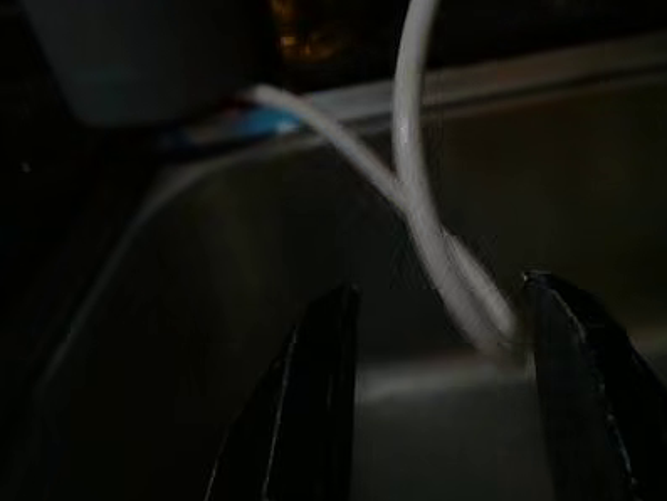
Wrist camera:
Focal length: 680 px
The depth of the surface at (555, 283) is 9.9 centimetres.
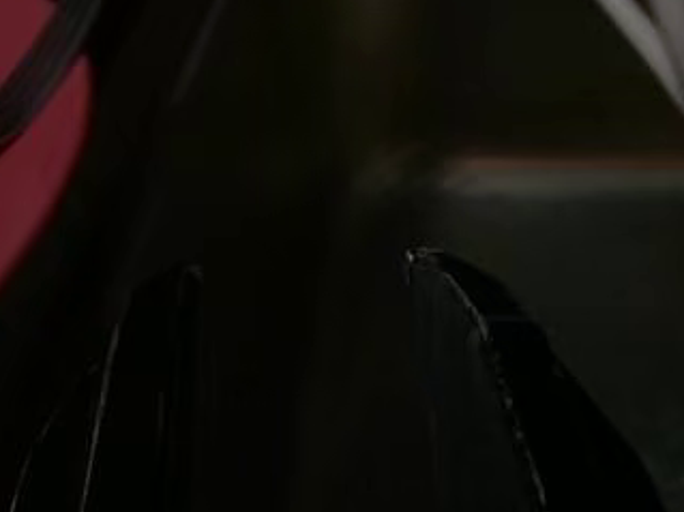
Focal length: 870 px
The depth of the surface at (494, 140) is 45.3 centimetres.
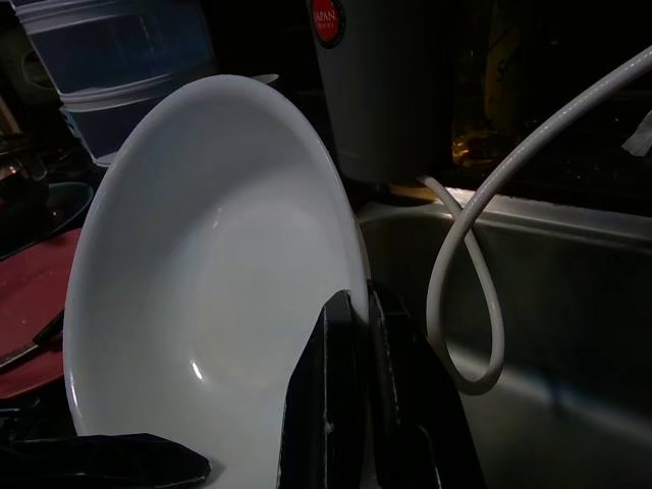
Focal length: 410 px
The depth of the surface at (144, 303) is 18.1 centimetres.
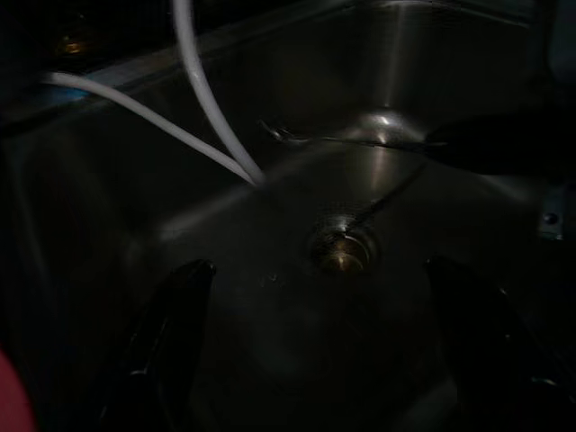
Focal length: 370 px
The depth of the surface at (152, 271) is 41.0 centimetres.
